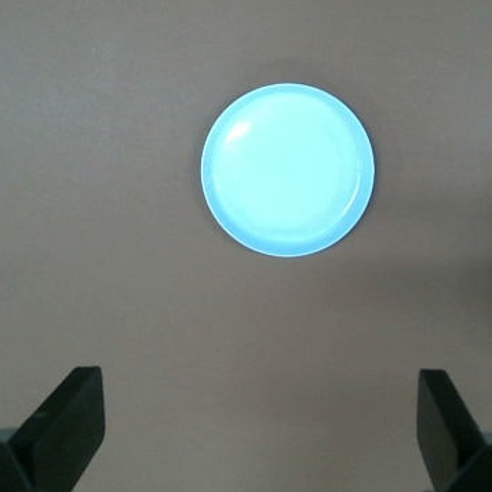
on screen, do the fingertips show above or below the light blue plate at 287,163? In the picture, the fingertips are below the light blue plate at 287,163.
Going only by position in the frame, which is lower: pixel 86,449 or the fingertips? In the frame, pixel 86,449 appears lower than the fingertips.
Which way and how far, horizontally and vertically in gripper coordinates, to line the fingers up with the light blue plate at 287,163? Go 0.2 cm right and 6.2 cm up.
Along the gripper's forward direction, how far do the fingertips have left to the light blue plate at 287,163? 42.9 cm or so.
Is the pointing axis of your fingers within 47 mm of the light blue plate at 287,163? no
